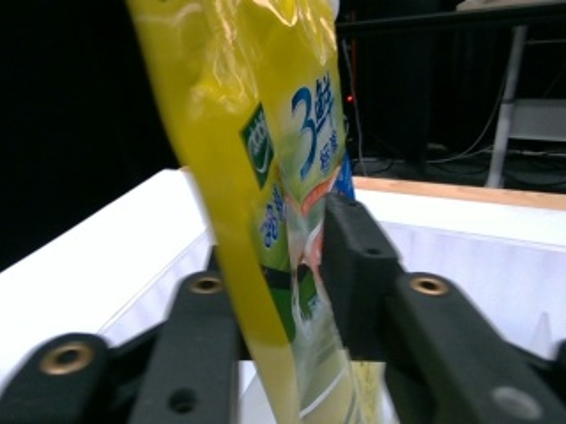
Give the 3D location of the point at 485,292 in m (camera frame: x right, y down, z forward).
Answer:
(0.099, 0.039, 0.192)

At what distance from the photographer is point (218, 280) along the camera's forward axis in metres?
0.077

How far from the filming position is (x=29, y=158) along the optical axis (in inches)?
39.43

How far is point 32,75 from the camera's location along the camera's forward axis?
983mm

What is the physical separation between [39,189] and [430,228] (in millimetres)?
1134

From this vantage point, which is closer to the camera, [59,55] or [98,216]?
[98,216]

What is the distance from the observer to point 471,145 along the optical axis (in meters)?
1.779

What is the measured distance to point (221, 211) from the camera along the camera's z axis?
2.65 inches

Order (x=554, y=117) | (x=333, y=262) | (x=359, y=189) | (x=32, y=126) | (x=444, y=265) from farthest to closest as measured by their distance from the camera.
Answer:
(x=554, y=117)
(x=32, y=126)
(x=359, y=189)
(x=444, y=265)
(x=333, y=262)

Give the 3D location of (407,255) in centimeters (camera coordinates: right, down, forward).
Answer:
(6.4, 2.2, 20.3)

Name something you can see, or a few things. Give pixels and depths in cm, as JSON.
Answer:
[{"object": "pouch", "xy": [259, 133], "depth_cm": 7.2}]

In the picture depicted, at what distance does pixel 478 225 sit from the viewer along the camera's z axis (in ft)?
1.142

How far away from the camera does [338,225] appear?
8.9 cm

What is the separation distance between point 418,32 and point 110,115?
3.113 feet

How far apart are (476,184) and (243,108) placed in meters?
1.848

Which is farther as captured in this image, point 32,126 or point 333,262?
point 32,126

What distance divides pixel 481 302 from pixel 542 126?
1.535m

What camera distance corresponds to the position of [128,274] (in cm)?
34.6
